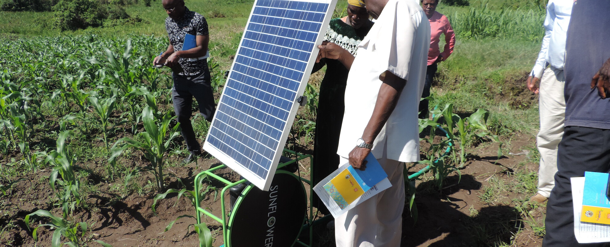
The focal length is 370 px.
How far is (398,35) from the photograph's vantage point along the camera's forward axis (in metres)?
1.55

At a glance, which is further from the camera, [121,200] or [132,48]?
[132,48]

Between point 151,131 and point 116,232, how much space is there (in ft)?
2.71

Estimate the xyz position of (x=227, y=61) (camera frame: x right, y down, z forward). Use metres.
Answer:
(-1.84, -1.47, 8.88)

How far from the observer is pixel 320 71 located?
669cm

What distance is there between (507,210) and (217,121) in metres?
2.19

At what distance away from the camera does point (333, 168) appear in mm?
2576

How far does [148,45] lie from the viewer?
9.22 m

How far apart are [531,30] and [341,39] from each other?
7002 millimetres

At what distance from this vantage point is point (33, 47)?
11.4 meters

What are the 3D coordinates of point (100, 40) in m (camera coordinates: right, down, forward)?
(-6.46, -2.62, 11.77)

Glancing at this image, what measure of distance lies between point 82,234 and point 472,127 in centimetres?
352

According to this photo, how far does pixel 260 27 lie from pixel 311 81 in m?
3.78

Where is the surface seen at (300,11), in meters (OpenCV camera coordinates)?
(-0.02, -0.61, 2.04)

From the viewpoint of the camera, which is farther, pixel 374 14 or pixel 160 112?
pixel 160 112

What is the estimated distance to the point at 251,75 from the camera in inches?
86.0

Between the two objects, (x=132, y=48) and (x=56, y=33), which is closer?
(x=132, y=48)

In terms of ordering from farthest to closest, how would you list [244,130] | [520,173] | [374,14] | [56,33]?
[56,33] > [520,173] > [244,130] > [374,14]

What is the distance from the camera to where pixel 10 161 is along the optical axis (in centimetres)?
393

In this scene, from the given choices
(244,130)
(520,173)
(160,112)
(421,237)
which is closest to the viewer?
(244,130)

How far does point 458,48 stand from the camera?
23.0 ft

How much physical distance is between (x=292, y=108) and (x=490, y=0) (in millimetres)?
18431

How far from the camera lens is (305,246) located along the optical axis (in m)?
2.53
